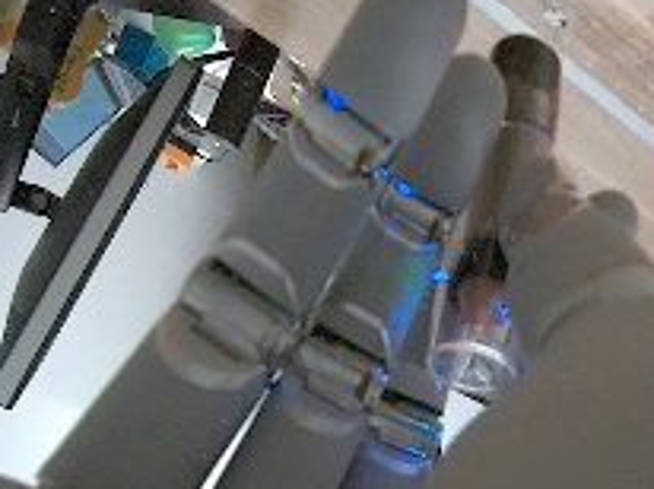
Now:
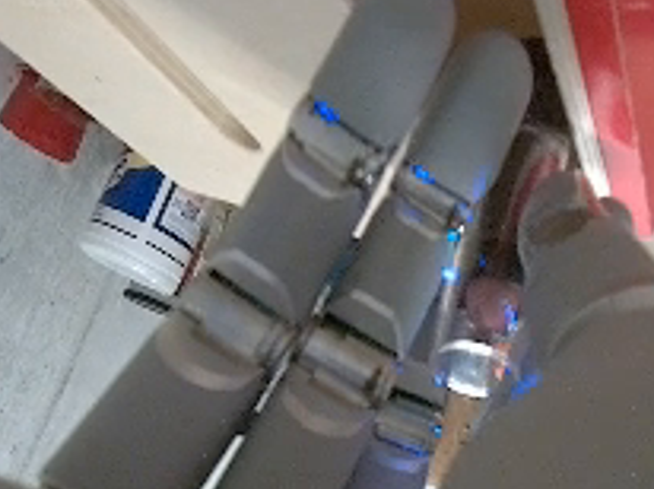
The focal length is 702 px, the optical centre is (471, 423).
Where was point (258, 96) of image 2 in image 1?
out of view
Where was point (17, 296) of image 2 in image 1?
out of view
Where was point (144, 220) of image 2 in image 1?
out of view
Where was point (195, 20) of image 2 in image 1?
out of view
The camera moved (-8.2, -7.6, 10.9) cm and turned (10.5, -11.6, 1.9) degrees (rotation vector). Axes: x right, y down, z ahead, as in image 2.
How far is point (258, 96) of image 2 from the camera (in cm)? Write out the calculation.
Match in image 1: out of view, so can't triangulate
Depth by eye ≈ 16.8 cm
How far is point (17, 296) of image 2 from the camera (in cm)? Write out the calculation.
Match in image 1: out of view, so can't triangulate
Depth by eye ≈ 102.7 cm
